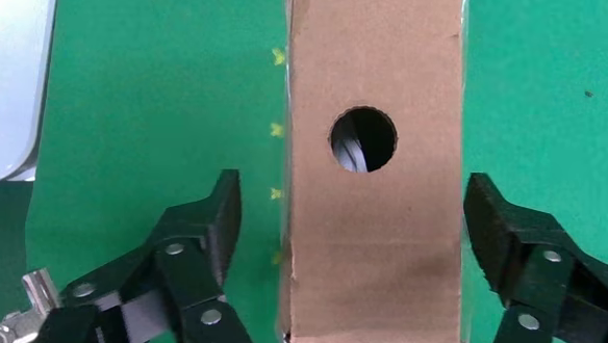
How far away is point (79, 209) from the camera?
0.38 meters

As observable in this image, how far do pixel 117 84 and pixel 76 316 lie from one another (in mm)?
321

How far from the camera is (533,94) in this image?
38.6cm

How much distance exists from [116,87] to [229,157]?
10.8 cm

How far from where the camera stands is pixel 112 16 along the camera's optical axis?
0.38 metres

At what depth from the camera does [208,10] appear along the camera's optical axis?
0.38m

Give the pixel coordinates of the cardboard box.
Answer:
(373, 144)

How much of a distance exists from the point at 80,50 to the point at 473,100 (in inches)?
13.02

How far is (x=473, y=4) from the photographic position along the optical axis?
0.39 meters

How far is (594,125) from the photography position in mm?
385

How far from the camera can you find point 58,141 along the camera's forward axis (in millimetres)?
376

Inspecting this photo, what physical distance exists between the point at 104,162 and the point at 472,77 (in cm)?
31.6

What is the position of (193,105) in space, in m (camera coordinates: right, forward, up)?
(-0.090, 0.374, 0.054)

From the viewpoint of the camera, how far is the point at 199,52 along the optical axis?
1.233ft

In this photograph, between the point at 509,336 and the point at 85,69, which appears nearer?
the point at 509,336

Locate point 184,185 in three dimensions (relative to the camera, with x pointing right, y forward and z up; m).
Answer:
(-0.096, 0.372, -0.011)

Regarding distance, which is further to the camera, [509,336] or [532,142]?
[532,142]
